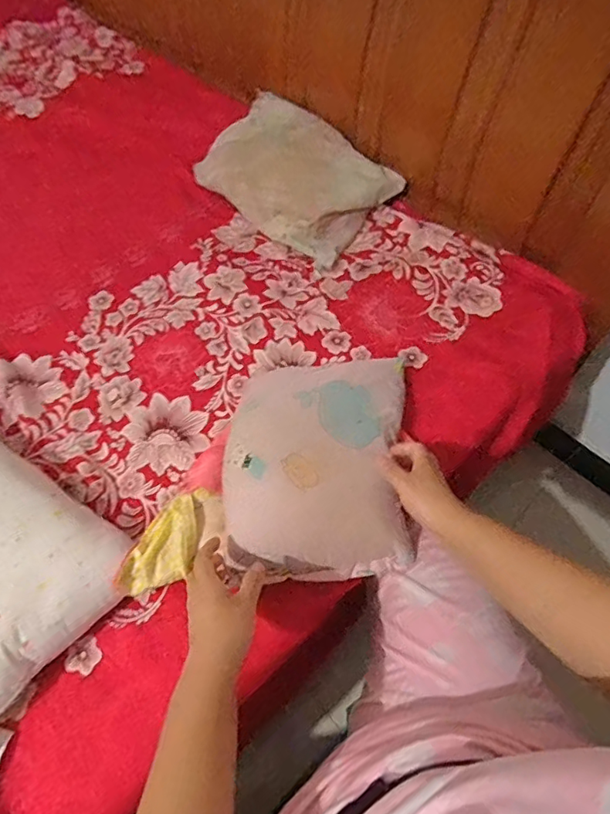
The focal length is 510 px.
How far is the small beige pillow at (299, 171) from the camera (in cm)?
96.8
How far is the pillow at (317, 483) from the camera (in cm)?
64.9
